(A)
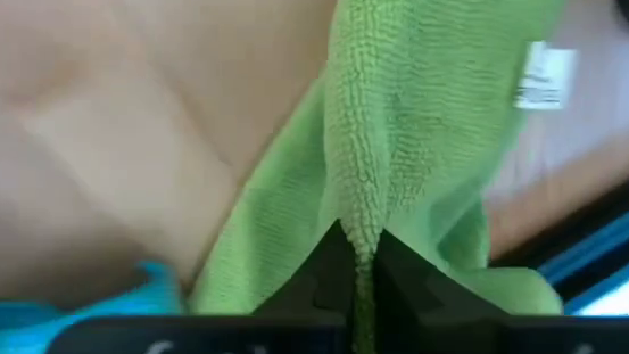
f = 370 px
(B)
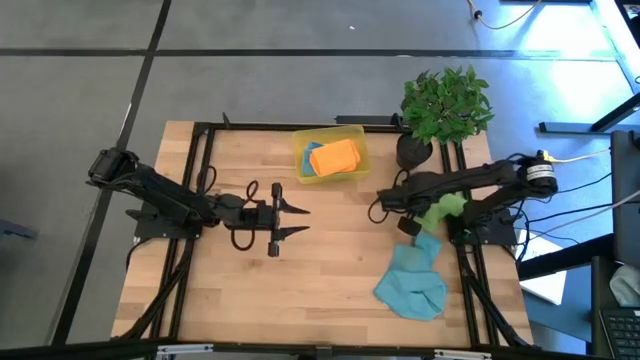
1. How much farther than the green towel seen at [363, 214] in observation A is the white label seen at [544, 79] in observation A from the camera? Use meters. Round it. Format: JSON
{"estimate_m": 0.07}
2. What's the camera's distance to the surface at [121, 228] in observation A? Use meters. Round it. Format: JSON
{"estimate_m": 0.14}
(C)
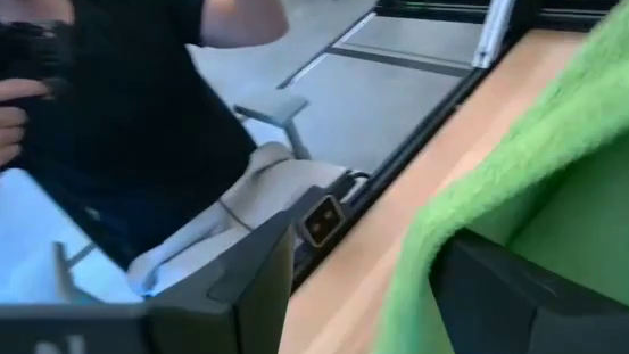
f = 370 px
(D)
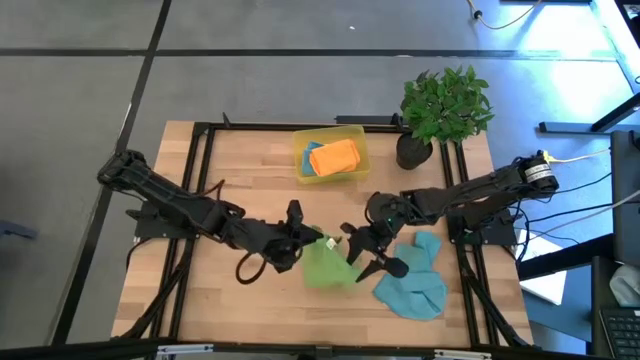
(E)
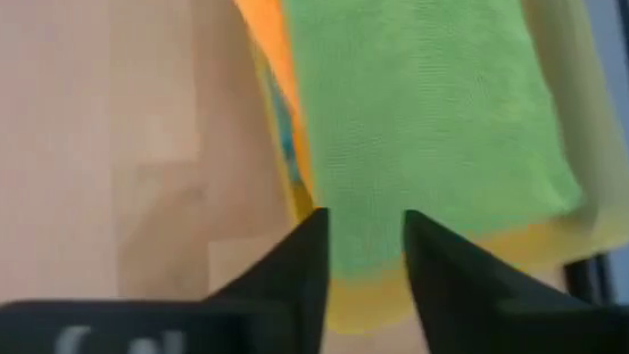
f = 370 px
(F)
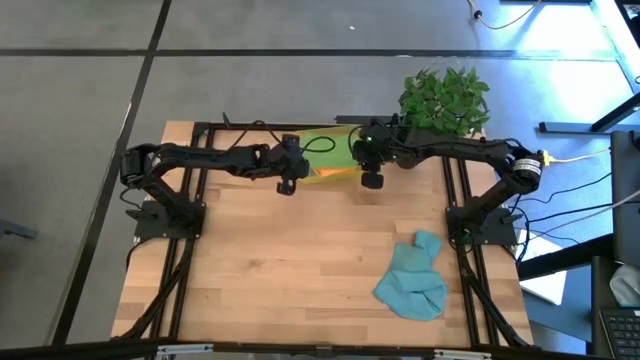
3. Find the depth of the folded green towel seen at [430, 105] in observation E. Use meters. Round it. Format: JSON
{"estimate_m": 0.16}
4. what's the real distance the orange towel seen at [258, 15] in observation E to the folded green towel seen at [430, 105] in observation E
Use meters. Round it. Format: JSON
{"estimate_m": 0.09}
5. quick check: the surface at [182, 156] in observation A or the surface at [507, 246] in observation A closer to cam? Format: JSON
{"estimate": "surface at [182, 156] in observation A"}
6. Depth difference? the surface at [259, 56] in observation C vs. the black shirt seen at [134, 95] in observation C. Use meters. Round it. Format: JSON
{"estimate_m": 1.84}
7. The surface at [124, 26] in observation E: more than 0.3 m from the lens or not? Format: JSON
{"estimate": false}
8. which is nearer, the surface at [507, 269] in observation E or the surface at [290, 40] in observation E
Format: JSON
{"estimate": "surface at [507, 269] in observation E"}
